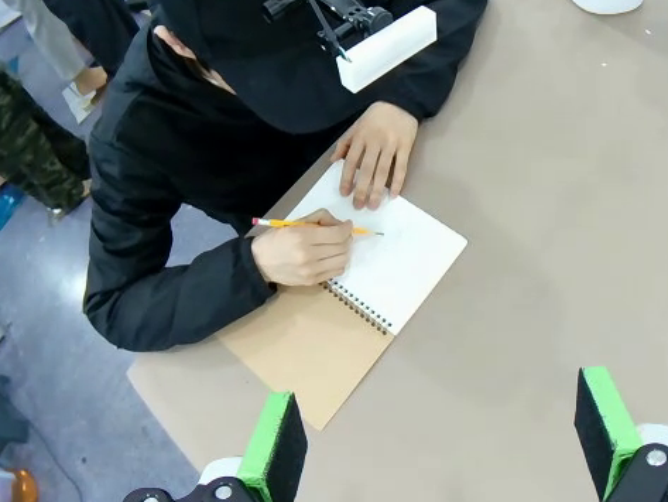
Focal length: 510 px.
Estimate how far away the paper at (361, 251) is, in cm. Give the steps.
Real span ~ 13.6 cm
Opposite edges: (334, 286), (403, 198)
Apparent span = sqrt((403 - 334)**2 + (286 - 198)**2) = 112 px
Distance = focal length * real span / apparent span = 510 * 13.6 / 112 = 61.9 cm
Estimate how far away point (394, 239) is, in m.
0.612
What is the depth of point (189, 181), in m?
0.630
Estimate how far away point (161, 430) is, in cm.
144.8
